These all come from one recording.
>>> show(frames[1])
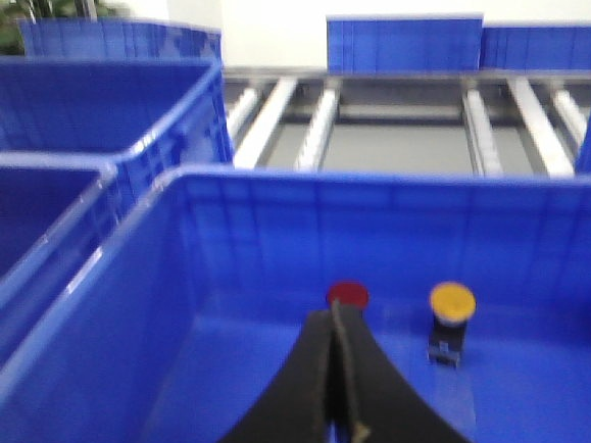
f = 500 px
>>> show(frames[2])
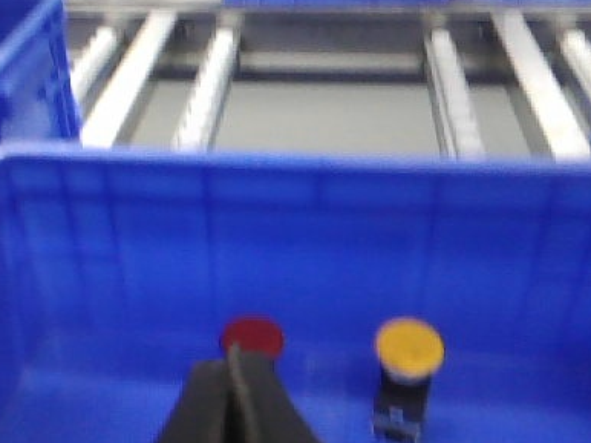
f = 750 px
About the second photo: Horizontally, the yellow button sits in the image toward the right.
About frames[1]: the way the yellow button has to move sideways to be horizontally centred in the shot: left.
